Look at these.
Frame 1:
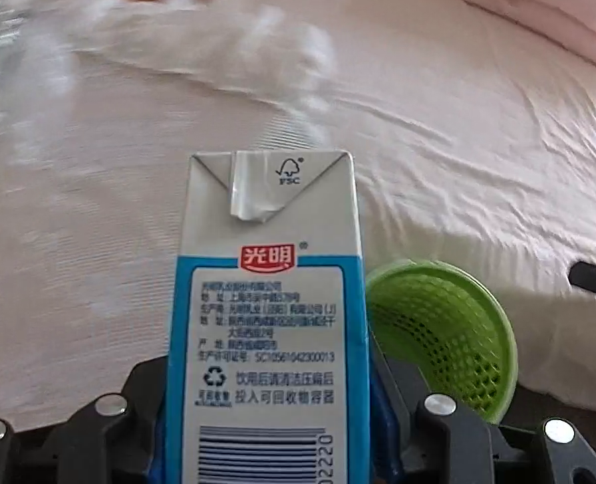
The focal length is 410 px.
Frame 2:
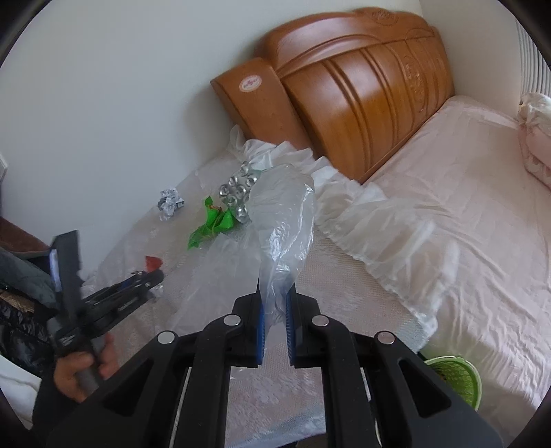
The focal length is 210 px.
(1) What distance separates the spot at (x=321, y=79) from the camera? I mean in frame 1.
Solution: 309 mm.
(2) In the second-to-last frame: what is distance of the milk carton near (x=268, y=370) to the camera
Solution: Looks like 79 mm.
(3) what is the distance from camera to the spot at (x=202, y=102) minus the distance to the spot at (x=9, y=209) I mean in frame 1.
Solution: Estimated 52 mm.
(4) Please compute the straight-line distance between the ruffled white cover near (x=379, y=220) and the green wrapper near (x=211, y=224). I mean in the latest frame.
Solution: Around 239 mm.
